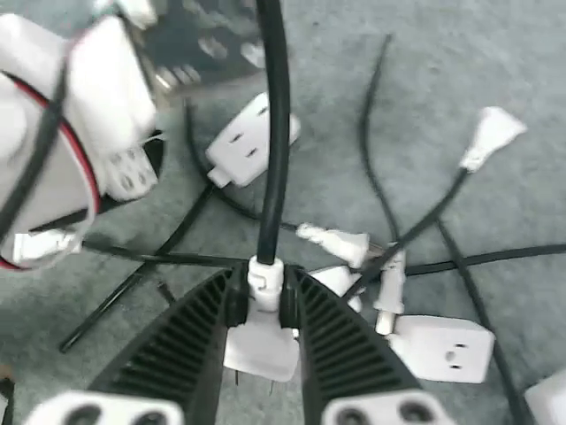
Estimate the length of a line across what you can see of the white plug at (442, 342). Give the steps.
Real span ≈ 3.3 cm
Edge pixels: (439, 381), (444, 317)
Span in the image = √((444 - 439)² + (381 - 317)²) = 64 px
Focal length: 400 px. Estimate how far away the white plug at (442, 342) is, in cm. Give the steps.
Depth = focal length × real span / span in the image = 400 × 3.3 / 64 = 20.6 cm
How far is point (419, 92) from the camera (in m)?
0.252
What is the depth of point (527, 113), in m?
0.253
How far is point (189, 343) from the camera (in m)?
0.093
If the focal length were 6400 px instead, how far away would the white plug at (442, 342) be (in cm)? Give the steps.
Depth = focal length × real span / span in the image = 6400 × 3.3 / 64 = 330.0 cm
